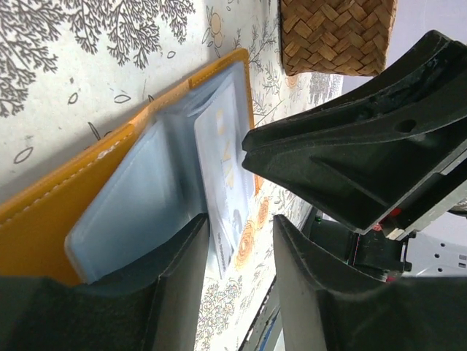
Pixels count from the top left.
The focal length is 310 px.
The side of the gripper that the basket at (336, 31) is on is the right.
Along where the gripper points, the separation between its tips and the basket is 14.5 centimetres.
